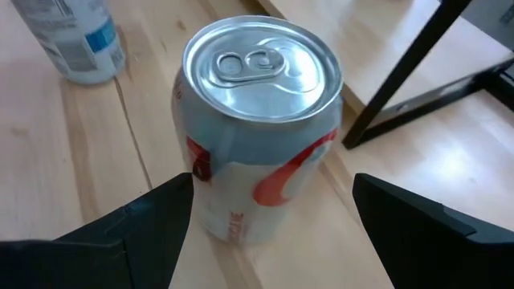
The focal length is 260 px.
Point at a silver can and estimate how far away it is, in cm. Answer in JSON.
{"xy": [258, 100], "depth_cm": 7.7}
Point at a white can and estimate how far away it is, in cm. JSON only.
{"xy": [70, 24], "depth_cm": 18.1}
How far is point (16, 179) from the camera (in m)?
0.18
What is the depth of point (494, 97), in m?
0.28
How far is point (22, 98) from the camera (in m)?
0.21
